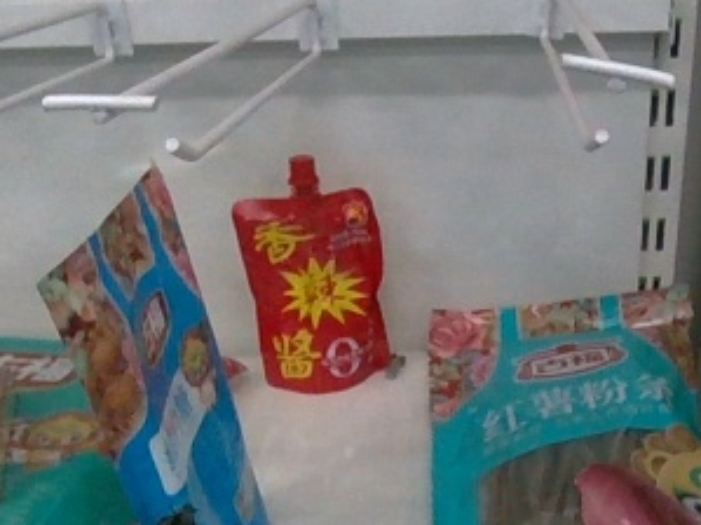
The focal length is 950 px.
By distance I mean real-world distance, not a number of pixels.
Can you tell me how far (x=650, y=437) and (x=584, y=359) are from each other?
0.11 meters

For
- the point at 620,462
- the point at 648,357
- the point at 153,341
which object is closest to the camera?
the point at 153,341

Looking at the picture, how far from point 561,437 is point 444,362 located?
0.525 ft

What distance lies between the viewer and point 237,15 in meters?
0.64

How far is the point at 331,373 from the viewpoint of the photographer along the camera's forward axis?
713 mm

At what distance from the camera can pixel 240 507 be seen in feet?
1.69

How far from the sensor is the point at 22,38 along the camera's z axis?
0.67 m

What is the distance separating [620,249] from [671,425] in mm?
201

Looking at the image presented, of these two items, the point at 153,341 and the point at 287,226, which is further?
the point at 287,226

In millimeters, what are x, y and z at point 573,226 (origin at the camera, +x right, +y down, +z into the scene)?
(170, -28, 712)

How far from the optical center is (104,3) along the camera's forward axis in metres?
0.64

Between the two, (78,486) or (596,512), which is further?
(78,486)

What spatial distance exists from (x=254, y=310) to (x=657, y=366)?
0.31 meters

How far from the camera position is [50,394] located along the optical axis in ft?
2.10

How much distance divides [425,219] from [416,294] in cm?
6.3

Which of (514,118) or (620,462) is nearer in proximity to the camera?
(620,462)

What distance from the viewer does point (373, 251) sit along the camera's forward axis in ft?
2.27

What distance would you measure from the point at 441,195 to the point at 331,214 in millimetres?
89

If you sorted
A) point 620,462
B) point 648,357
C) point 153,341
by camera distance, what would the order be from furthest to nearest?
point 648,357 > point 620,462 > point 153,341

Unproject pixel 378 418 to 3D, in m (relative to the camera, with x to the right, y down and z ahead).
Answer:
(0.020, 0.113, 0.682)

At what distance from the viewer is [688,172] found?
701mm

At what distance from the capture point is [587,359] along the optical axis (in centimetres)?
63.9

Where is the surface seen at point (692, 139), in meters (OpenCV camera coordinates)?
(0.256, -0.094, 0.690)
